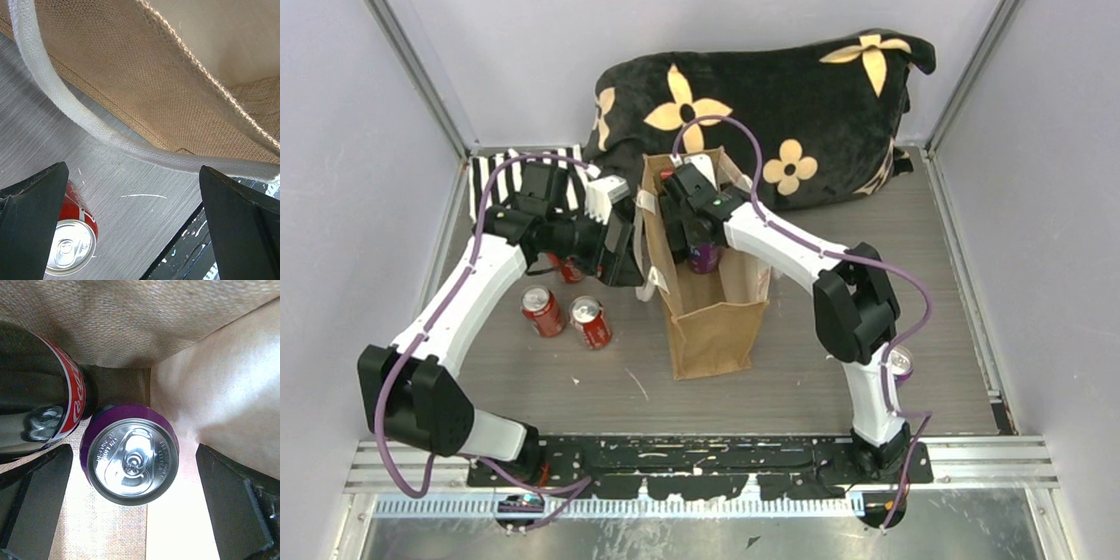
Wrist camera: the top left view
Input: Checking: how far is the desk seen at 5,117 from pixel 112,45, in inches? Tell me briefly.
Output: Measured point to point, the desk seen at 5,117 and pixel 112,45 are 6.8 inches apart.
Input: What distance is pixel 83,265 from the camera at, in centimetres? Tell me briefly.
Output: Along the camera's viewing axis, pixel 83,265 is 21.4 centimetres out.
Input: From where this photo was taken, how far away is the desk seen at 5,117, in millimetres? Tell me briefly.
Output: Looking through the camera, the desk seen at 5,117 is about 273 millimetres away.
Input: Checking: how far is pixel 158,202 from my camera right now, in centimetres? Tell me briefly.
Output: Seen from the camera, pixel 158,202 lies at a depth of 37.5 centimetres.
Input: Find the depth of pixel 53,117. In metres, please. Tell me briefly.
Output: The depth of pixel 53,117 is 0.296 metres.
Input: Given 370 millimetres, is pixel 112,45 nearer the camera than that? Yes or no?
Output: Yes
